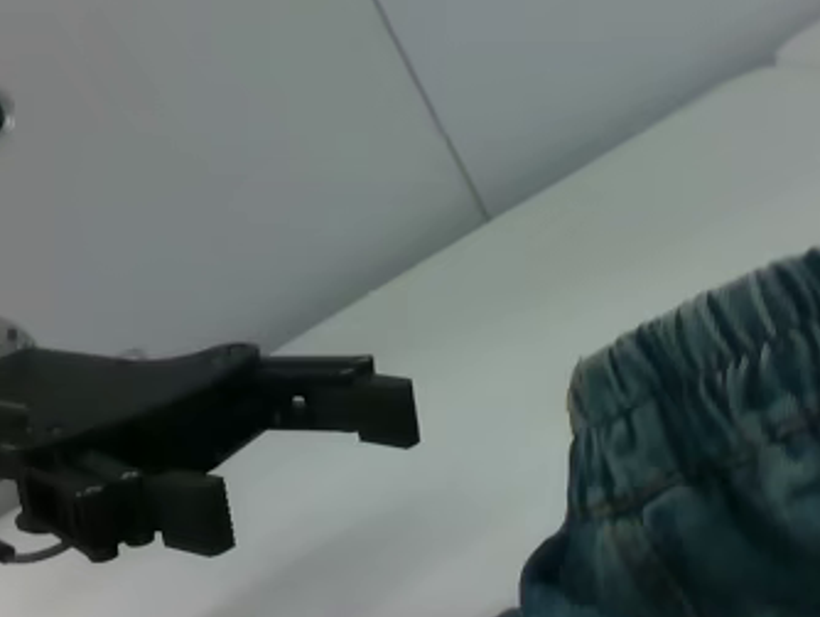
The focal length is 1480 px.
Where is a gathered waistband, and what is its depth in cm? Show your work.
Position in the image: (813, 337)
Edges: (738, 281), (797, 432)
Size in pixels = sqrt((797 - 738)^2 + (432 - 281)^2) = 162 px
Real size: about 4.1 cm
Depth = focal length * real size / size in pixels = 1480 * 4.1 / 162 = 37.5 cm
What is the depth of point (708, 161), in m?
0.808
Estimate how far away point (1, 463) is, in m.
0.435
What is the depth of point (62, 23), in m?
0.826
